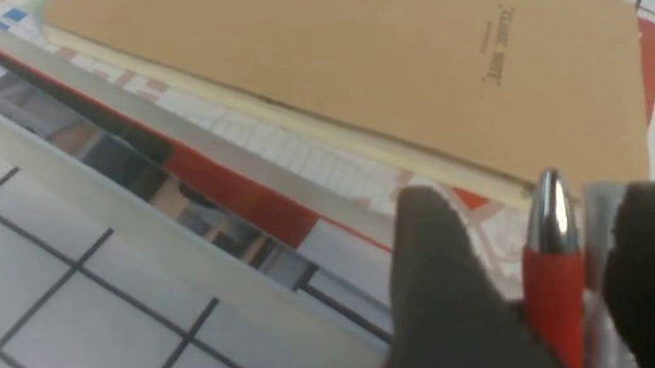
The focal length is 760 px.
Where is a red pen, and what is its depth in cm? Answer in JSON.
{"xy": [552, 269], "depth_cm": 14.9}
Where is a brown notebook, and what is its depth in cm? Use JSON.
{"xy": [496, 67], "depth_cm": 27.5}
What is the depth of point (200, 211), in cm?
24.4
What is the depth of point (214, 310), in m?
0.256
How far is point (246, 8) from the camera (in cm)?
28.5
